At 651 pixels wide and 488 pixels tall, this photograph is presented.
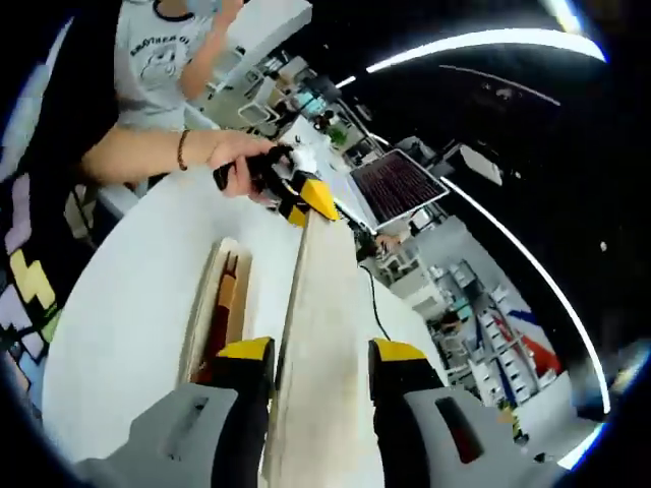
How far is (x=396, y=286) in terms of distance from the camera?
321.0 centimetres

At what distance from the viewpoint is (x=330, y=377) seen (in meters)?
0.096

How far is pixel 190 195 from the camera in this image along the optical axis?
0.279 metres

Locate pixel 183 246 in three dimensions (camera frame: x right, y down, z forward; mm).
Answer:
(-170, 3, 224)

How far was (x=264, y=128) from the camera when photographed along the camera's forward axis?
2.753 meters

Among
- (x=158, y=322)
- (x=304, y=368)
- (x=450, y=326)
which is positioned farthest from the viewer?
(x=450, y=326)

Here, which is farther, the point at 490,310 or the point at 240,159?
the point at 490,310

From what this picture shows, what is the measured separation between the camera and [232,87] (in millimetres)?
2999

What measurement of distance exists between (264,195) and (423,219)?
5.583 meters

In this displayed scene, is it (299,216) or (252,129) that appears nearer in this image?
(299,216)

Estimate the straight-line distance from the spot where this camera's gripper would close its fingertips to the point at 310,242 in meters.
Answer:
0.071

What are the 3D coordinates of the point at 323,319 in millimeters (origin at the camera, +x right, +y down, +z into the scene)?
(1, 45, 122)

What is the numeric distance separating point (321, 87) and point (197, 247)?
4044 millimetres

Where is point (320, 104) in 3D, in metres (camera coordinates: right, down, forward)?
(-0.038, -2.487, 3.253)

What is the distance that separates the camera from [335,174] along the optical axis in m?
0.658

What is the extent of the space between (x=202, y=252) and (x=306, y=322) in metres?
0.199

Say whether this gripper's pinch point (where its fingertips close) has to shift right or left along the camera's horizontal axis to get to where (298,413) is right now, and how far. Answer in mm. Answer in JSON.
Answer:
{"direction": "left", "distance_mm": 23}

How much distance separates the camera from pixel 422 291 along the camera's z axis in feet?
9.802

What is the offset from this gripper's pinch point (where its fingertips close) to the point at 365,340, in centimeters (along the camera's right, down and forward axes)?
(8.2, 15.5, 30.2)

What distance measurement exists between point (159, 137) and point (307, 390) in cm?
33.0

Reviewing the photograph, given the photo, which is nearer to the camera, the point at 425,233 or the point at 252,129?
the point at 252,129

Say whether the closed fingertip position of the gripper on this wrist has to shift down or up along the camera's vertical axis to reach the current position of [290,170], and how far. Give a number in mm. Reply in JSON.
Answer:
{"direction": "up", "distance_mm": 137}

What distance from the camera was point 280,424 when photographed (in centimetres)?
6.8

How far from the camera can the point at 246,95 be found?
320.7 cm

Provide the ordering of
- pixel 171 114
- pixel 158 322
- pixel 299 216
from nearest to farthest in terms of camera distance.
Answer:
pixel 158 322 < pixel 299 216 < pixel 171 114

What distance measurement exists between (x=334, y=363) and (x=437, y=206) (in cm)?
605.7

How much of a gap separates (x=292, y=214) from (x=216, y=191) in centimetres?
19.4
